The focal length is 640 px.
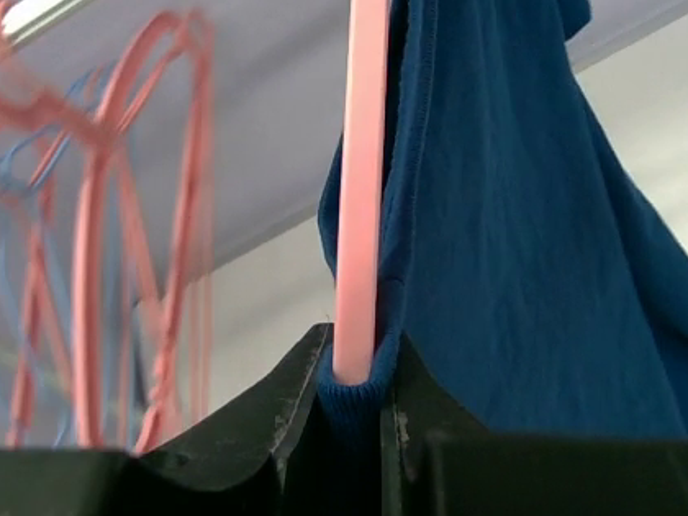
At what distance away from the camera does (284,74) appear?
0.72 m

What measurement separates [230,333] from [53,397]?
0.861 ft

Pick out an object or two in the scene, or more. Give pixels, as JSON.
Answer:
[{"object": "hanger", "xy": [367, 108]}, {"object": "t-shirt", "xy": [515, 225]}]

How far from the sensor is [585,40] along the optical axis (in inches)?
32.15

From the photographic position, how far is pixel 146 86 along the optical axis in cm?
53.7

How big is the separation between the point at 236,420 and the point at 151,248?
2.594ft

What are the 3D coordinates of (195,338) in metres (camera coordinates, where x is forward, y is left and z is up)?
(0.838, 0.191, -0.104)

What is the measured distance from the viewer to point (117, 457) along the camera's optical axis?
0.118ft

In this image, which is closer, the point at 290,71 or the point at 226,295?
the point at 290,71

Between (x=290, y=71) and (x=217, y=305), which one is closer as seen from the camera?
(x=290, y=71)

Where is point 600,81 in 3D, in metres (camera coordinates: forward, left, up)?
(0.801, -0.328, 0.226)

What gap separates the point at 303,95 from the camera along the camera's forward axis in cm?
74.6

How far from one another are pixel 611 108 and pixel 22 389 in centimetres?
70.8

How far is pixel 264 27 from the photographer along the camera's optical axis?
667 mm

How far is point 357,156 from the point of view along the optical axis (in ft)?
0.36

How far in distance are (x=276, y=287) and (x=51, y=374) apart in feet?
1.03

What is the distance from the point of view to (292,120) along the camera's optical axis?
769 mm
